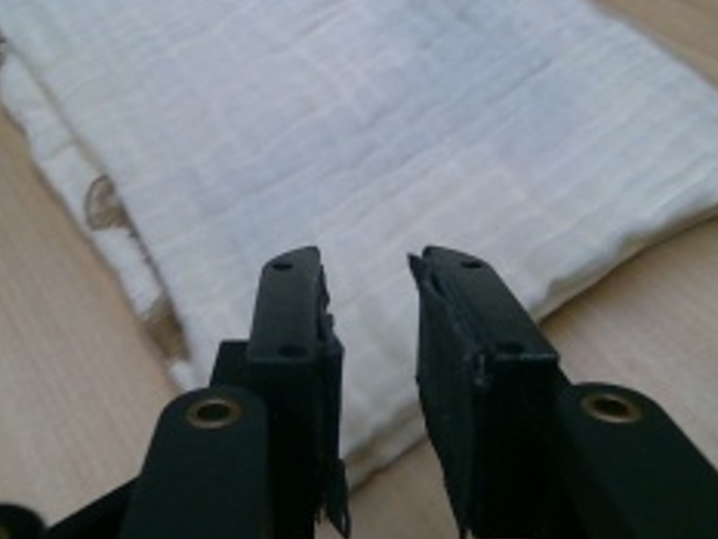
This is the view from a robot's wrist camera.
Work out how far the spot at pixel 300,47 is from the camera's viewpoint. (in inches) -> The spot at pixel 300,47 sits about 7.9 in away.
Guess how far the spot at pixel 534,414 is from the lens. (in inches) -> I'd estimate 2.9 in.
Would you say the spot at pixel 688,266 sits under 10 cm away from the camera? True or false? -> False.
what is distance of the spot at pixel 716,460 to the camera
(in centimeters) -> Roughly 13.0 cm.
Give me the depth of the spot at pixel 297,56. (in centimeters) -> The camera is 19.9 cm from the spot at pixel 297,56.
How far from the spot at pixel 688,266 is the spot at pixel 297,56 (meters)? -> Around 0.121 m.
